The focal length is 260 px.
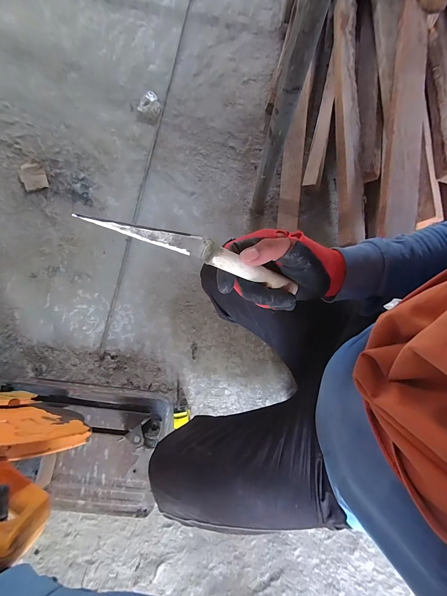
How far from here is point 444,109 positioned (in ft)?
2.56

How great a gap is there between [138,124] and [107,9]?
616mm

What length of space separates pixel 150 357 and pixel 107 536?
44.5 centimetres

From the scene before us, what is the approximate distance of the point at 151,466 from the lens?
1.553 feet

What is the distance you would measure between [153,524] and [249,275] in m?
0.75

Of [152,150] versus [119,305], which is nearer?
[119,305]

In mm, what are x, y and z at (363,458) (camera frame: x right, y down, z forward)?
(147, 168, 273)

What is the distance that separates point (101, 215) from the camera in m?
0.89

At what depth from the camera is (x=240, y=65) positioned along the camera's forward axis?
105.0cm

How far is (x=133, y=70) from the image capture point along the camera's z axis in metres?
1.03

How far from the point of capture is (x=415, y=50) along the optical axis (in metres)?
0.85

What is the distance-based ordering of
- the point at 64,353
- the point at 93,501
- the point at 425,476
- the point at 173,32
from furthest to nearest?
1. the point at 173,32
2. the point at 64,353
3. the point at 93,501
4. the point at 425,476

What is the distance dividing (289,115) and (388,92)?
1.756 feet

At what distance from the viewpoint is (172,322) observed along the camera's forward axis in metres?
0.80

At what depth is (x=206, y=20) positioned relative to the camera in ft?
3.66

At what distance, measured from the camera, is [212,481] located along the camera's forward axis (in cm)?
41.7

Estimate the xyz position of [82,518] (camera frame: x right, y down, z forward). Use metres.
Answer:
(-0.355, 0.558, 0.657)

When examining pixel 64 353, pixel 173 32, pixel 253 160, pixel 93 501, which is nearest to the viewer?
pixel 93 501

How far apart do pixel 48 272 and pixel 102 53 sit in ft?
3.01

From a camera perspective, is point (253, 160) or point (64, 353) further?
point (253, 160)

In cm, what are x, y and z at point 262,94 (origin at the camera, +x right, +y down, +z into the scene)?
(15.2, -78.8, 100.9)

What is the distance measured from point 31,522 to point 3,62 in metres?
1.55

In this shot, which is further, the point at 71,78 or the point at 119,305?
the point at 71,78
